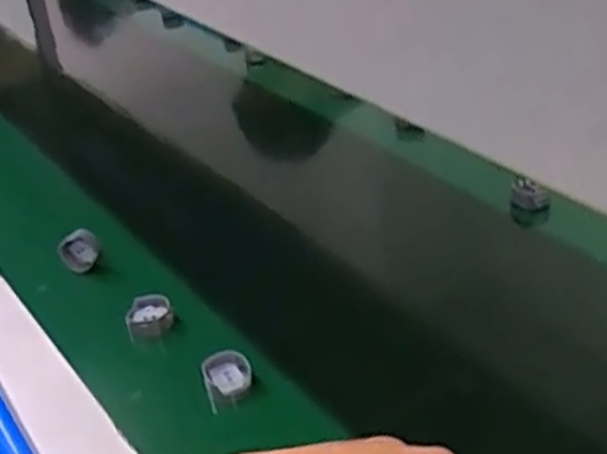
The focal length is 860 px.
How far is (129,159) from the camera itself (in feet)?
4.130

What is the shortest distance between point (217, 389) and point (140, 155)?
2.813 ft

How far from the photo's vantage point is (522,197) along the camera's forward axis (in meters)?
0.598

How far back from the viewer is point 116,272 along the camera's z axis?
1.907ft

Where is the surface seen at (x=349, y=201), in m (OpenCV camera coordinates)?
(0.087, -0.048, 1.606)

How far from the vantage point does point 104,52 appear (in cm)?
152.7

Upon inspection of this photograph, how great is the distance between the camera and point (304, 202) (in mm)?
1618

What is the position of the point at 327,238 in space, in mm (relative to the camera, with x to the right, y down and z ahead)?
(46, 22, 1665)

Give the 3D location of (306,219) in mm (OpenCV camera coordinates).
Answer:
(5, -14, 1661)

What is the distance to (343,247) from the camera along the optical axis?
1.648m

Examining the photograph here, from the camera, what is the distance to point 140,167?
1.266 m

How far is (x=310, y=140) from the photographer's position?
5.586ft

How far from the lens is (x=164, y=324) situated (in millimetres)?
521

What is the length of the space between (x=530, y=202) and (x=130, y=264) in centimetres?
27.8
